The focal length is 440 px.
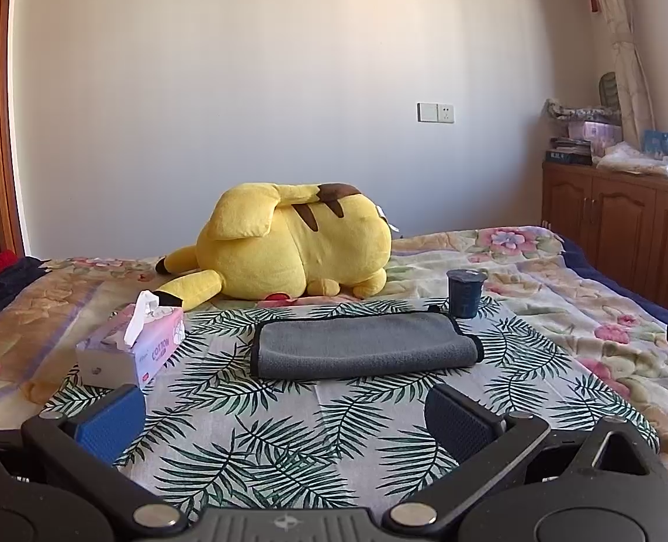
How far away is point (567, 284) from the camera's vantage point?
883mm

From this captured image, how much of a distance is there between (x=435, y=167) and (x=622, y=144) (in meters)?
0.87

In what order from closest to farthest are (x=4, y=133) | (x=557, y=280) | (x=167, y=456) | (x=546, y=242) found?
(x=167, y=456)
(x=557, y=280)
(x=546, y=242)
(x=4, y=133)

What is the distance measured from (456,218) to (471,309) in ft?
4.40

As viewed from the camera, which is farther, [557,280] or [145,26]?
[145,26]

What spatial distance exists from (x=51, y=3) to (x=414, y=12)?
5.303 feet

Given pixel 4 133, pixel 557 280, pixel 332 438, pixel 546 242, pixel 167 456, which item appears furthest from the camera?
pixel 4 133

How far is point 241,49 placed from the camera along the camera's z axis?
5.227ft

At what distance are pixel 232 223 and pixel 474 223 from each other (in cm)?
147.7

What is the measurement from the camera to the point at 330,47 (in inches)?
64.81

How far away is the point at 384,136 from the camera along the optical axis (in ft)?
5.88

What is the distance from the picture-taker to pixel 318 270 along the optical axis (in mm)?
830

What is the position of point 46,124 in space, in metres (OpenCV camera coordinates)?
(-1.238, -0.663, 1.526)

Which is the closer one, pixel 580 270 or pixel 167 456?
pixel 167 456

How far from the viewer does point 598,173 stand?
1520mm

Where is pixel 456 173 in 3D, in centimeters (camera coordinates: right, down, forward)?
(55.7, -43.7, 187.9)

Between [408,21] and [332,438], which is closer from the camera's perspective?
[332,438]

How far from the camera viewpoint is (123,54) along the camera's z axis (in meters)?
1.51

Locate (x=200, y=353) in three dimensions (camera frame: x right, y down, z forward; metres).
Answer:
(-0.177, 0.111, 0.557)

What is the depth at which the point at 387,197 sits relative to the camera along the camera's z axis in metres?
1.87

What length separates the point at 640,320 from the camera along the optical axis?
26.86 inches

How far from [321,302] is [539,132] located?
5.470ft

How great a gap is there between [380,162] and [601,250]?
40.03 inches
